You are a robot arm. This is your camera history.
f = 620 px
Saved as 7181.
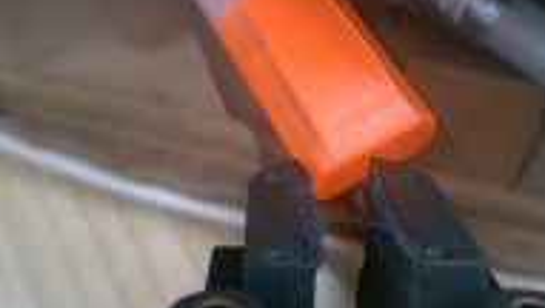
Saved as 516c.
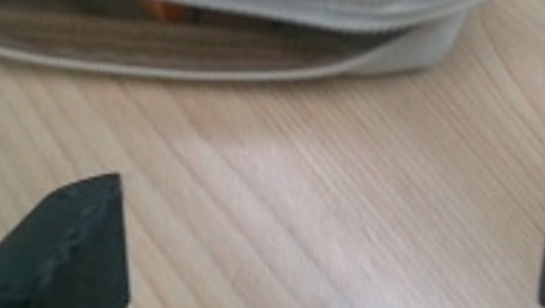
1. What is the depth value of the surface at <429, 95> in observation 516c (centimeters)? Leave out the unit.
19.5
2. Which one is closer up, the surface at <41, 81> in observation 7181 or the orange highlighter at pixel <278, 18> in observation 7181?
orange highlighter at pixel <278, 18> in observation 7181
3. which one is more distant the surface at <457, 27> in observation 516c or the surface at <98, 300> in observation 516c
surface at <457, 27> in observation 516c
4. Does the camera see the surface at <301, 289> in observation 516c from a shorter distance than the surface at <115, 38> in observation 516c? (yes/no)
Yes
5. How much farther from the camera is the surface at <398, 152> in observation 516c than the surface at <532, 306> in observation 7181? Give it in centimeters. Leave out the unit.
11.5
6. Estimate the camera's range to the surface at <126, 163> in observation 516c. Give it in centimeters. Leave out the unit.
18.6
